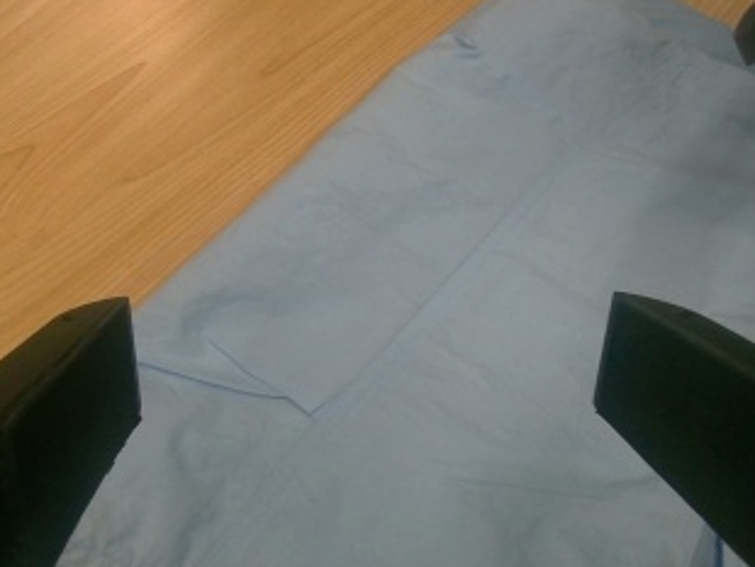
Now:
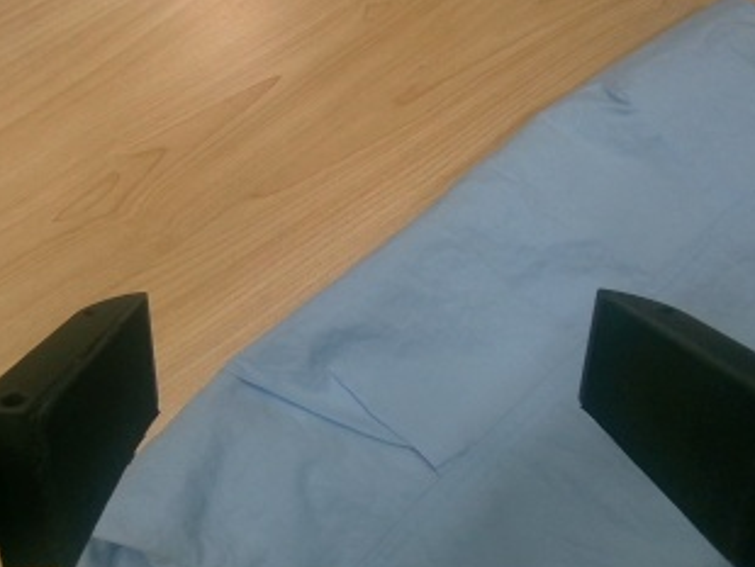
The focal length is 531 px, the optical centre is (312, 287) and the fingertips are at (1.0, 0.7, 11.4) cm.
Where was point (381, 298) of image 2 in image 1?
[247, 259]
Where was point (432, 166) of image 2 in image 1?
[298, 130]
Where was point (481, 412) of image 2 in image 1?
[352, 355]
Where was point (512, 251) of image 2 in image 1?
[374, 200]
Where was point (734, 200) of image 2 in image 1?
[581, 127]
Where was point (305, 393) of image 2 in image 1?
[180, 359]
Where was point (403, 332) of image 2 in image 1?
[273, 289]
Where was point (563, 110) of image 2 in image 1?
[418, 61]
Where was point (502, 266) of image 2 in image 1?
[366, 215]
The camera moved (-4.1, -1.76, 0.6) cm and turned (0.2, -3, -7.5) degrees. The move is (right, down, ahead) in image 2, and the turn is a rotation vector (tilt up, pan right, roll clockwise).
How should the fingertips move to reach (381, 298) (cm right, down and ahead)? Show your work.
In image 1: (247, 259)
Lens distortion: small
Corrected for the turn = (247, 259) rotated by (-0.2, 3, 7.5) degrees = (279, 255)
Disparity in x = 279 − 381 = -102 px
Pixels from centre = 279 − 312 = -33 px
Depth = (focal length × move right − pixels from centre × move ahead) / disparity = (531 × (-4.1) − (-33) × 0.6) / (-102) = (-2177.1 − (-19.8)) / (-102) = -2157.3 / (-102) = 21.2 cm
Right of the camera = (x − centre x) × depth / focal length = (381 − 312) × 21.2 / 531 = 2.8 cm
Down from the camera = (y − centre y) × depth / focal length = (298 − 287) × 21.2 / 531 = 0.4 cm
From the fingertips = (right, down, depth) − fingertips = (2.8, 0.4, 21.2) − (1.0, 0.7, 11.4) = (1.8, -0.3, 9.8) cm
Between the fingers? no
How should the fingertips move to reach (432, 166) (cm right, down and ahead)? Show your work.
In image 1: (298, 130)
Lens distortion: small
Corrected for the turn = (298, 130) rotated by (-0.2, 3, 7.5) degrees = (346, 133)
Disparity in x = 346 − 432 = -86 px
Pixels from centre = 346 − 312 = 34 px
Depth = (focal length × move right − pixels from centre × move ahead) / disparity = (531 × (-4.1) − 34 × 0.6) / (-86) = (-2177.1 − 20.4) / (-86) = -2197.5 / (-86) = 25.6 cm
Right of the camera = (x − centre x) × depth / focal length = (432 − 312) × 25.6 / 531 = 5.8 cm
Down from the camera = (y − centre y) × depth / focal length = (166 − 287) × 25.6 / 531 = -5.8 cm
From the fingertips = (right, down, depth) − fingertips = (5.8, -5.8, 25.6) − (1.0, 0.7, 11.4) = (4.8, -6.5, 14.2) cm
Between the fingers? no
